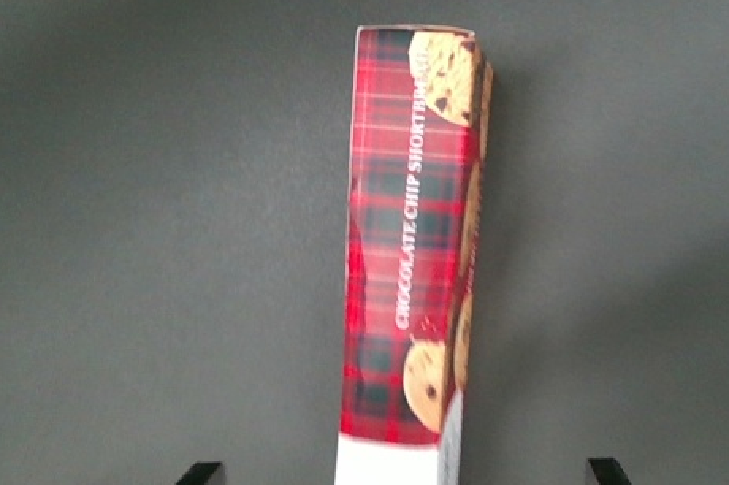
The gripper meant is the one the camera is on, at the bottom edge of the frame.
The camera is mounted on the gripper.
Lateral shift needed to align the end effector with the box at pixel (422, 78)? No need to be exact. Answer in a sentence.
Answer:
That's 4 mm right.
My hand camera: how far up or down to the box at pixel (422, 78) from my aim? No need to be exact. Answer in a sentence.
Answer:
Shift 106 mm up to line up.
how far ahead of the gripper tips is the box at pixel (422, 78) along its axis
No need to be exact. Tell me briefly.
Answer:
Still 61 mm.
